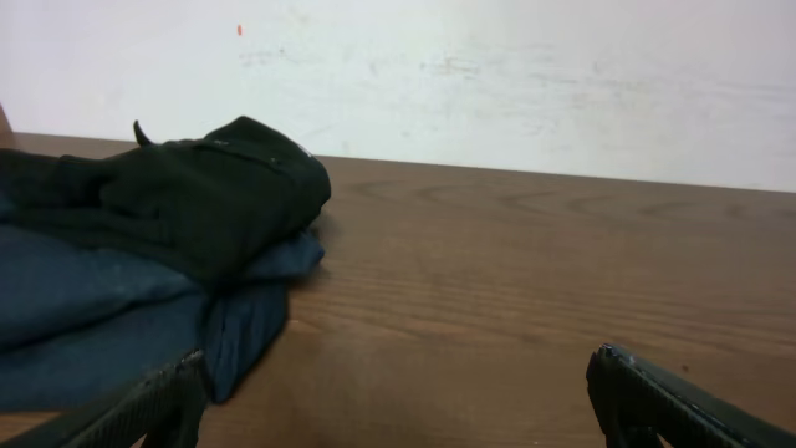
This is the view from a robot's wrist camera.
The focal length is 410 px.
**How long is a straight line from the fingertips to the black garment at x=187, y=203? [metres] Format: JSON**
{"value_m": 0.218}

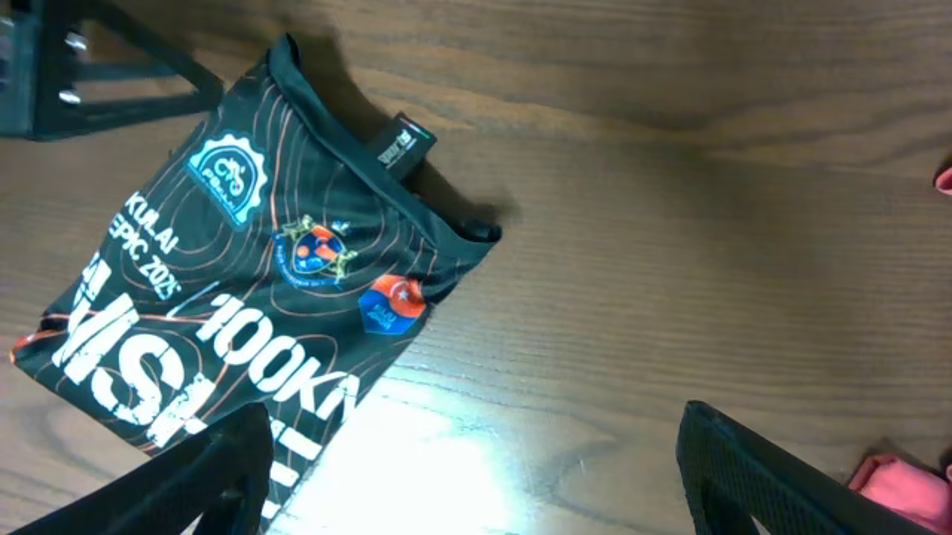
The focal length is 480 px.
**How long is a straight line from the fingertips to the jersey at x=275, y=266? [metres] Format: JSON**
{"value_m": 0.211}

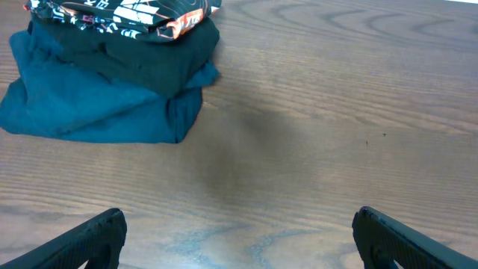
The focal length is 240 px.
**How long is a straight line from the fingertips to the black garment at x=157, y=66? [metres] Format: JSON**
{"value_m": 0.274}

